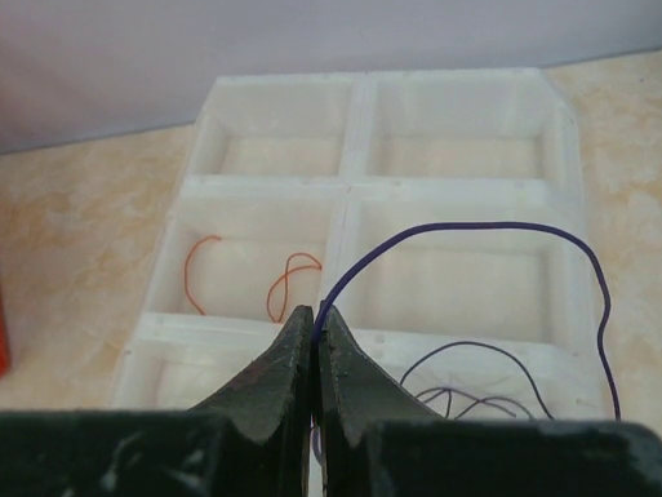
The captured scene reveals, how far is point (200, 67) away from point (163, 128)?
93 millimetres

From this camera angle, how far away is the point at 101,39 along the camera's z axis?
47.9cm

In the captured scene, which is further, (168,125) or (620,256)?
(168,125)

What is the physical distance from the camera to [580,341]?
1.113 ft

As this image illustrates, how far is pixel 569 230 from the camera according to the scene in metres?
0.376

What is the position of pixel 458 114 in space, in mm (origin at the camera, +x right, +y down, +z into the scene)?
(115, -121, 455)

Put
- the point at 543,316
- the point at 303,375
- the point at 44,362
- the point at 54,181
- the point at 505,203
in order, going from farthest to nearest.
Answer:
1. the point at 54,181
2. the point at 44,362
3. the point at 543,316
4. the point at 505,203
5. the point at 303,375

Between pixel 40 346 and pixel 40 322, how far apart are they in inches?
1.00

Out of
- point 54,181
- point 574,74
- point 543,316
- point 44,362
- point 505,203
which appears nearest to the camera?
point 505,203

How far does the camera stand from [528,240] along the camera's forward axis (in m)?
0.400

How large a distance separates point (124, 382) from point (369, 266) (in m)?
0.218

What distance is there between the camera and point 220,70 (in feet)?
1.699

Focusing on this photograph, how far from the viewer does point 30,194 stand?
554mm

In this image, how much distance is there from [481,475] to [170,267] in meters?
0.438

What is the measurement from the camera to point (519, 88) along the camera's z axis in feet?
1.388

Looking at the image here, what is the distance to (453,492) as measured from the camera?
0.031m

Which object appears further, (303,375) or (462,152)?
(462,152)

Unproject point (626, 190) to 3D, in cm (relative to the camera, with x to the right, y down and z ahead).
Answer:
(25.5, -5.0, 43.3)

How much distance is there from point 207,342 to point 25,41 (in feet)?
1.173

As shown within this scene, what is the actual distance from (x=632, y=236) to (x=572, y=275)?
0.093 m

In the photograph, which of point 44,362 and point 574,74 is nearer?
point 44,362

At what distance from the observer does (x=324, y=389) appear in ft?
0.285

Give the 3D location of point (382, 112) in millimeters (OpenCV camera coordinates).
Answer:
(46, -121, 451)
